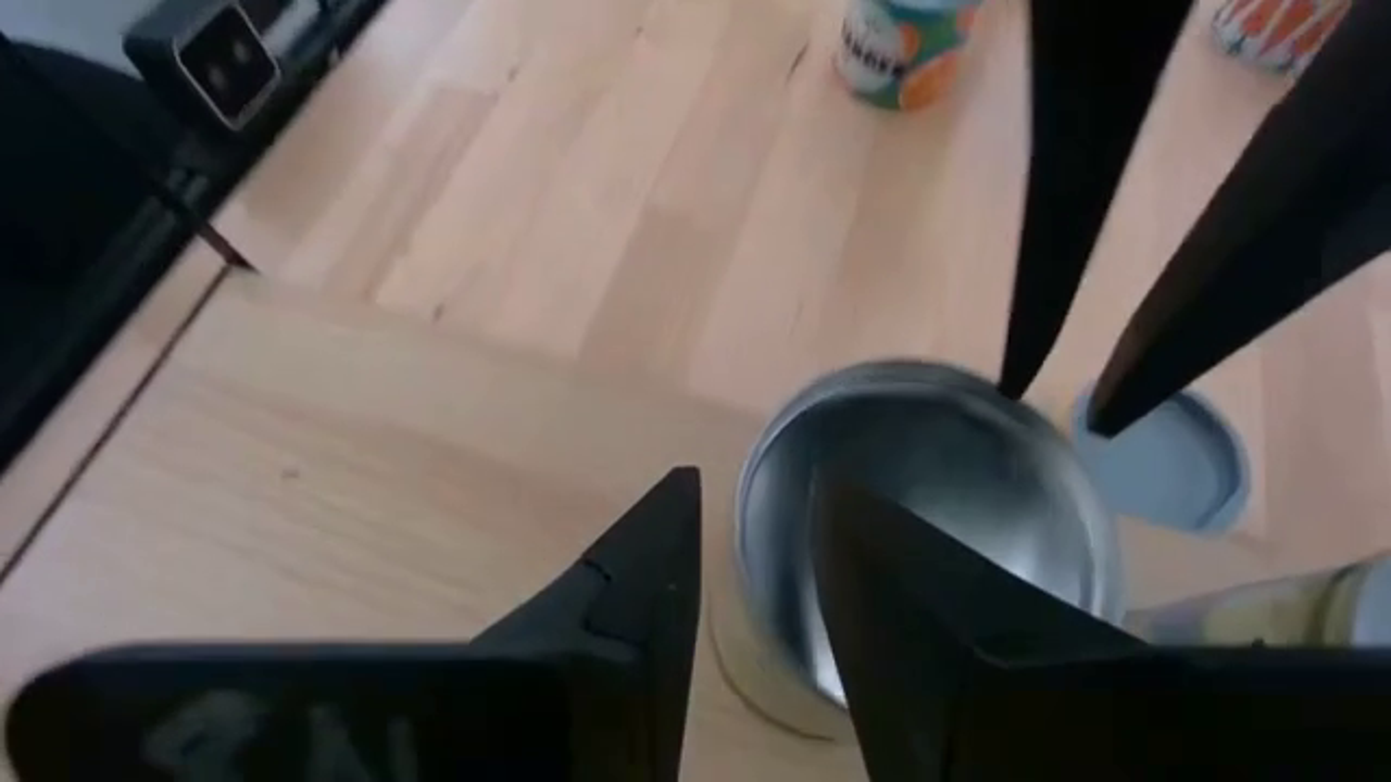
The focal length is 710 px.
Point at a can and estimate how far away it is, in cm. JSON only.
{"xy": [900, 35], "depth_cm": 32.9}
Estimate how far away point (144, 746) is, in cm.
3.5
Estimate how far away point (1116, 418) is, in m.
0.112
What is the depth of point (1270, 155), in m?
0.095
